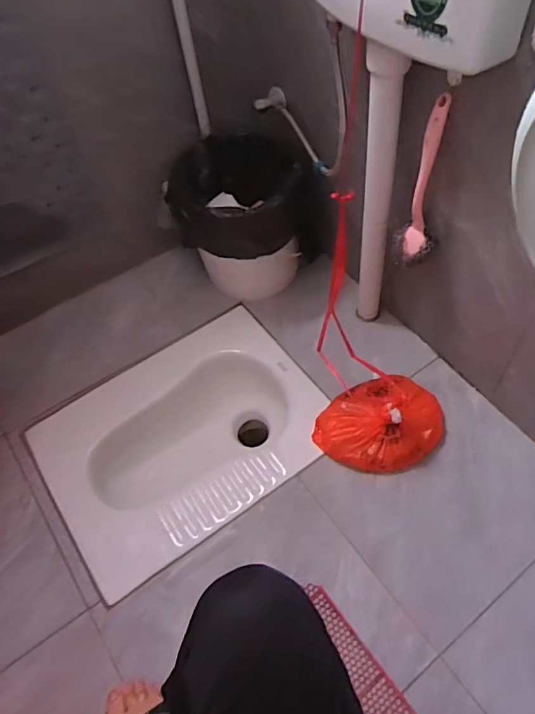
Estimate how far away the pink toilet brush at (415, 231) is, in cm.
77.8
